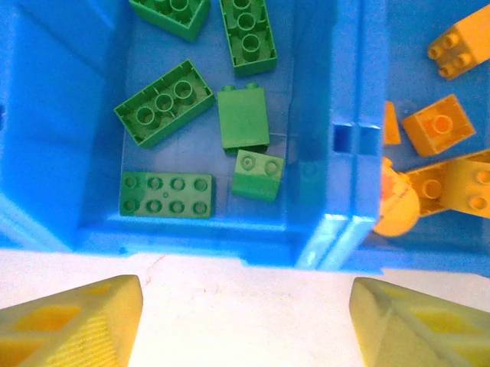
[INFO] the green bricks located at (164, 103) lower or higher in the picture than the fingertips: higher
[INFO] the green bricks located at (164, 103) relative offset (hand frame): 61 millimetres to the left, 25 millimetres up and 156 millimetres forward
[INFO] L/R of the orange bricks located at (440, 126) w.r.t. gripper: right
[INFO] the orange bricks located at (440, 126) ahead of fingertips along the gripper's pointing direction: 138 millimetres
